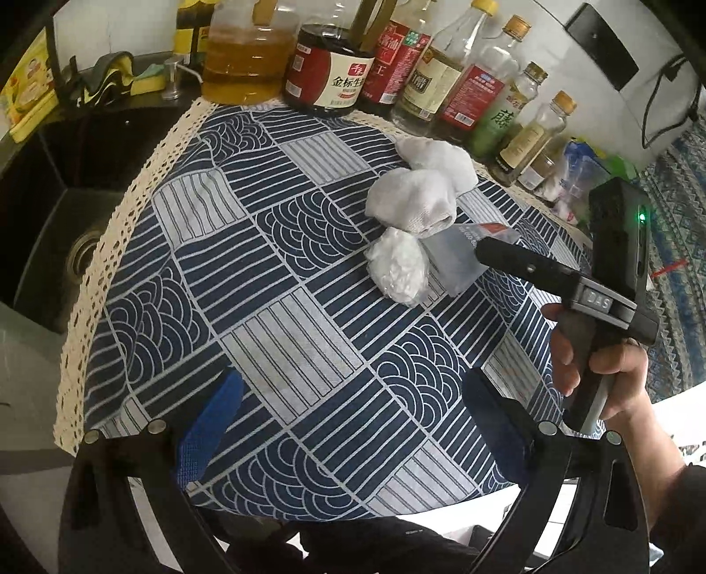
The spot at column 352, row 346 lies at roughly 193 mm from the camera.
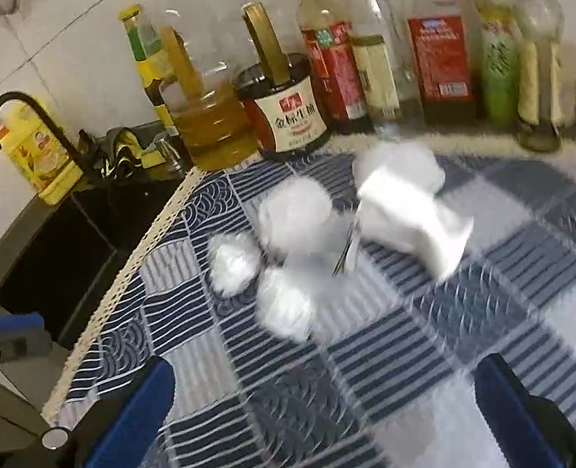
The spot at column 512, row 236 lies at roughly 282 mm from the camera.
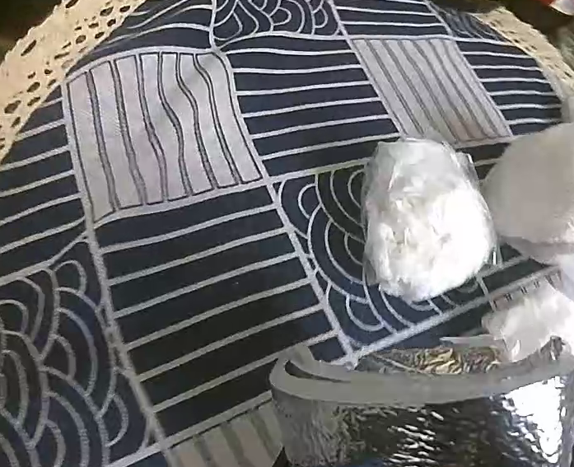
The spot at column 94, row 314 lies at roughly 156 mm from the camera.
